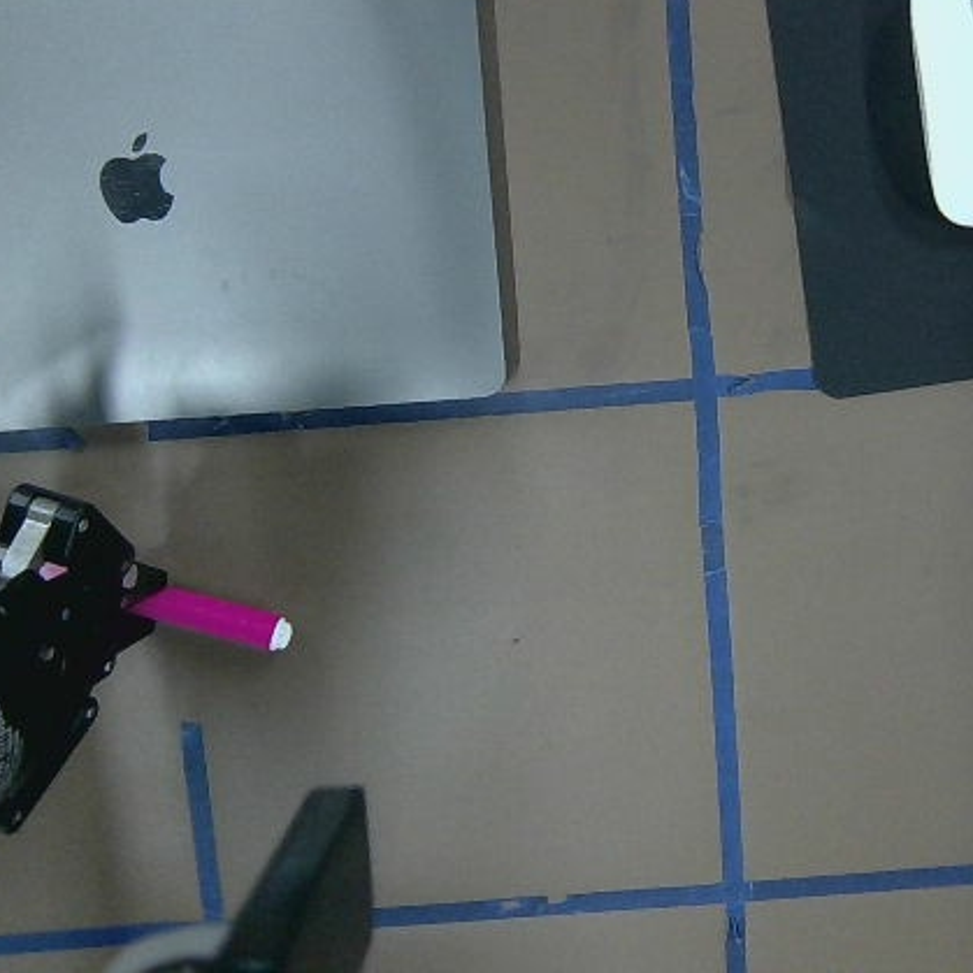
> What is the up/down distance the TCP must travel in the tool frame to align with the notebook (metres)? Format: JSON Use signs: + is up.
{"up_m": 0.136}
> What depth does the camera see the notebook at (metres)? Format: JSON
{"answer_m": 0.466}
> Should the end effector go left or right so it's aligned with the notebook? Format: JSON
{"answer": "left"}
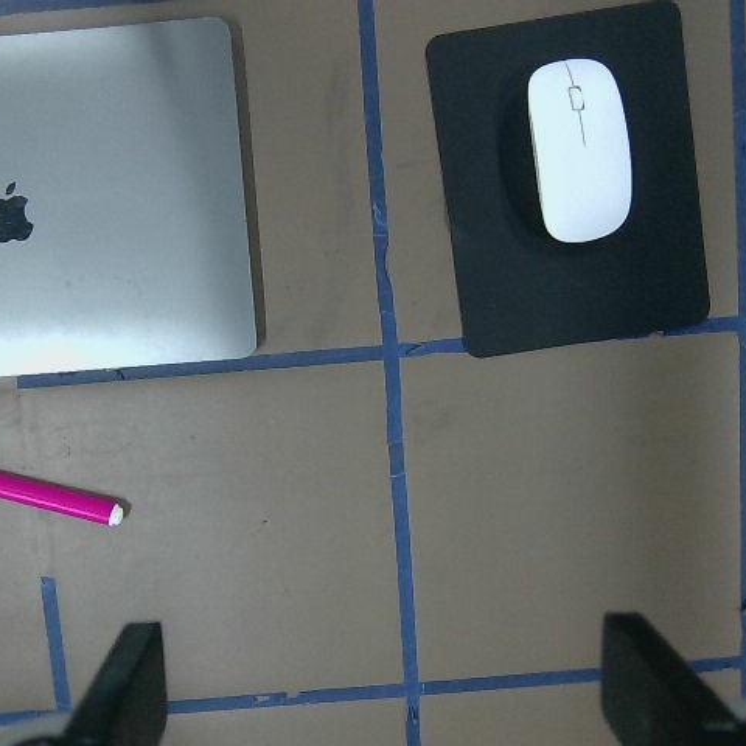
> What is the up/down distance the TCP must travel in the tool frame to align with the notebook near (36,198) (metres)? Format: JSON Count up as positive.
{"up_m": 0.136}
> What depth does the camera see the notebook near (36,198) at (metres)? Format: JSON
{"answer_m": 0.465}
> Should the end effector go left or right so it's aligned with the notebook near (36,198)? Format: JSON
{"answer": "left"}
